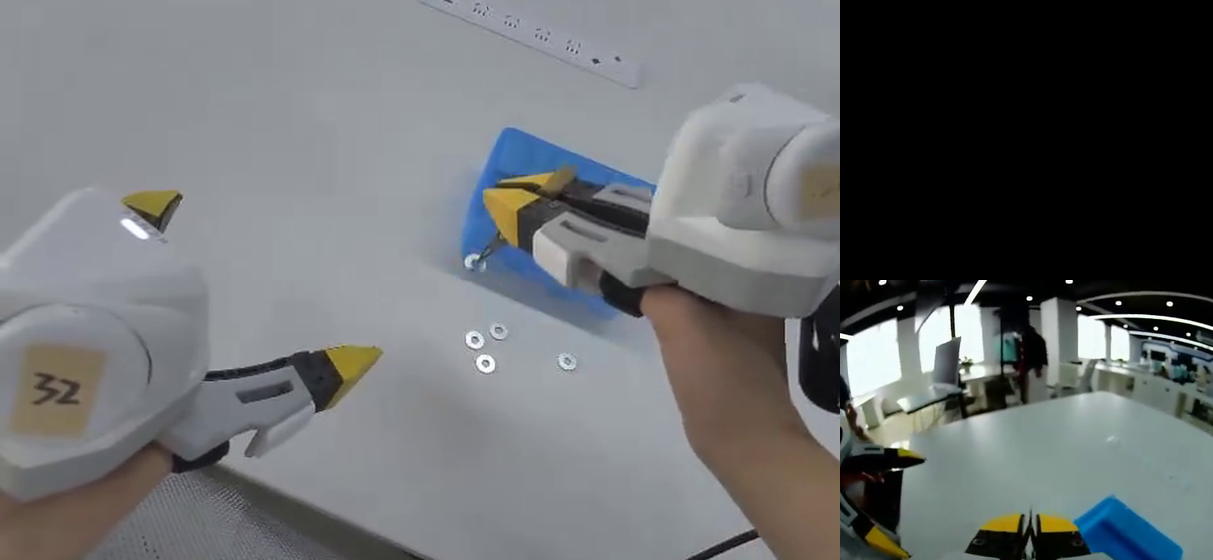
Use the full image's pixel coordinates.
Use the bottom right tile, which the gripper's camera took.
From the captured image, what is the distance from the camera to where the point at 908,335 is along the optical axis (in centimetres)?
275.1

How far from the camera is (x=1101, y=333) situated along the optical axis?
4.600m

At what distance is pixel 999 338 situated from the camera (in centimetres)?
163.1

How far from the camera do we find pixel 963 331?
3.449 m

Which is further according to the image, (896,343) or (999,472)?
(896,343)

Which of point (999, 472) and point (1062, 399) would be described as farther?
point (1062, 399)

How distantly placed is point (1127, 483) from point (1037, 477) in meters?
0.213

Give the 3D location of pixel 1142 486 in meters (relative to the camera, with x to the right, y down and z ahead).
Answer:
(0.268, 0.149, 0.297)

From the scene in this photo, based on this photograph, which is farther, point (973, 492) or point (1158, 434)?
point (1158, 434)

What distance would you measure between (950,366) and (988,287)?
334.0 centimetres

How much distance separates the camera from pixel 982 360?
394.0cm

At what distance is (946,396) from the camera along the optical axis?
0.640m

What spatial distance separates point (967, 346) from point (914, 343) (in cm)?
132.9

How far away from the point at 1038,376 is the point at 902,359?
3174mm

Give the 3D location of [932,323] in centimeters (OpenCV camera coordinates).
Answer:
(-215.7, -225.1, 293.6)

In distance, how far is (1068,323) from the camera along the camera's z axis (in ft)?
10.874

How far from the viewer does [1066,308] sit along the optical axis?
10.301 feet
